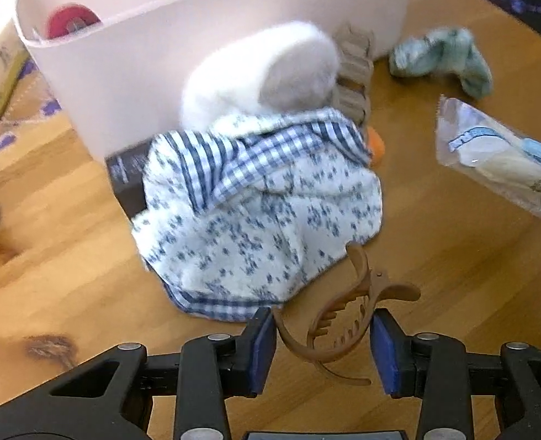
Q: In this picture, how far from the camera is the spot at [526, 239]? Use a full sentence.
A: Seen from the camera, the spot at [526, 239] lies at a depth of 9.5 inches.
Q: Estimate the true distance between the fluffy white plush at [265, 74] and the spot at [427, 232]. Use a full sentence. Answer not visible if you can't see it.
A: The segment joining the fluffy white plush at [265, 74] and the spot at [427, 232] has a length of 5.5 inches.
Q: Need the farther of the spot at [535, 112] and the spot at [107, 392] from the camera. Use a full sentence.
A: Between the spot at [107, 392] and the spot at [535, 112], the one that lies farther from the camera is the spot at [535, 112].
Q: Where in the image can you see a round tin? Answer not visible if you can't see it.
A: not visible
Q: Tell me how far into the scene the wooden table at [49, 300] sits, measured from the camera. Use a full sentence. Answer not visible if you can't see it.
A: The scene depth at the wooden table at [49, 300] is 9.4 inches.
